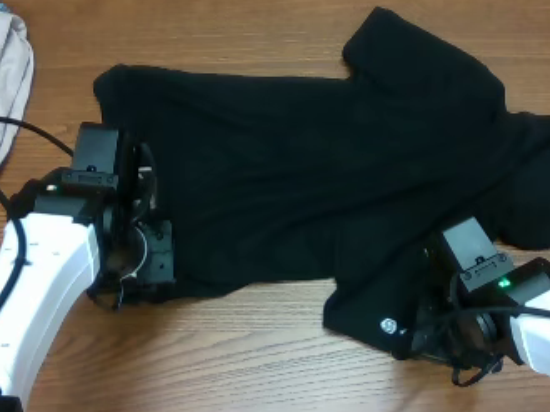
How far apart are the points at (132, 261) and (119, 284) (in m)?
0.052
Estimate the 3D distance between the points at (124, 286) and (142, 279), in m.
0.019
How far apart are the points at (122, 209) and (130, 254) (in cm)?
9.4
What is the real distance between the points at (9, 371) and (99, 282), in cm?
31.6
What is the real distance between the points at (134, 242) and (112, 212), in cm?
11.6
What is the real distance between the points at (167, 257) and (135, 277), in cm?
3.7
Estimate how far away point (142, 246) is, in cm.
74.4
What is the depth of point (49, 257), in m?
0.536
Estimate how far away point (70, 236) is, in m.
0.556
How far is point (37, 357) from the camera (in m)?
0.504
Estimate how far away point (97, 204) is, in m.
0.587
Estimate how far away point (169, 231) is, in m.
0.773
